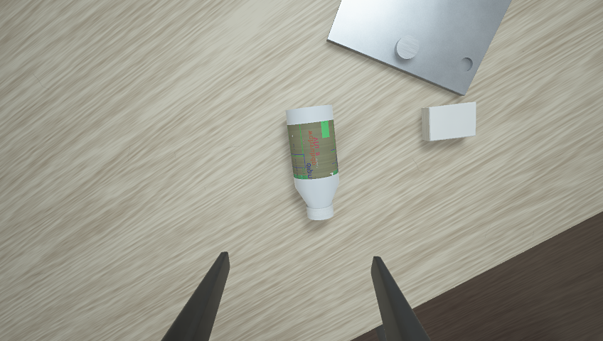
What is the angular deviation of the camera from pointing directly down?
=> 12°
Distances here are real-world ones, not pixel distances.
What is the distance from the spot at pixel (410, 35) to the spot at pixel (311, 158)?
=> 6.3 in
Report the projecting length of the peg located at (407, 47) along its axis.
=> 0.3 in
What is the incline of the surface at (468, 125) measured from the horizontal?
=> 0°
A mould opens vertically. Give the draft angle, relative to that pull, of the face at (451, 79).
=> 90°
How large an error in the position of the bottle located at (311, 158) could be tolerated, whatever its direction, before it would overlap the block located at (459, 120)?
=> 4.0 in
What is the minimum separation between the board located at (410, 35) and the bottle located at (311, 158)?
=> 2.5 in
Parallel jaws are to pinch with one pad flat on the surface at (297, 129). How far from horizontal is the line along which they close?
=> 56°
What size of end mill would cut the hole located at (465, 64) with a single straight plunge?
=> 0.6 in
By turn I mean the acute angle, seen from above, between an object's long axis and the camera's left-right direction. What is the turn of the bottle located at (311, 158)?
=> 83°
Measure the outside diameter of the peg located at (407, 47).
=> 0.9 in
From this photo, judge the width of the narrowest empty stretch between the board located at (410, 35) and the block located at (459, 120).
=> 0.3 in
